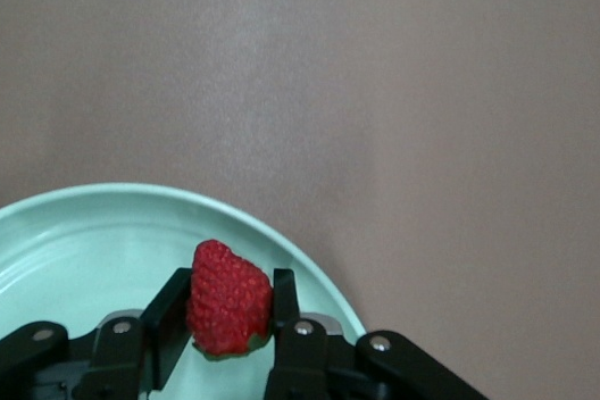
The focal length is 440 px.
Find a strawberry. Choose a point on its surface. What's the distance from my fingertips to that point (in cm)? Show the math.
Where the fingertips would meet: at (231, 311), depth ≈ 16.4 cm
Strawberry: at (227, 299), depth ≈ 13.2 cm
Forward = object depth − fingertip depth = 13.2 − 16.4 = -3.2 cm
Right of the fingertips ≈ 0.1 cm
Down from the fingertips ≈ -1.6 cm
Total distance = √(forward² + right² + down²) = √((-3.2)² + 0.1² + (-1.6)²) = 3.6 cm
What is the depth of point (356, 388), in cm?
10.6
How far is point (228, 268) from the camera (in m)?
0.14
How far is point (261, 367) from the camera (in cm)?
17.4
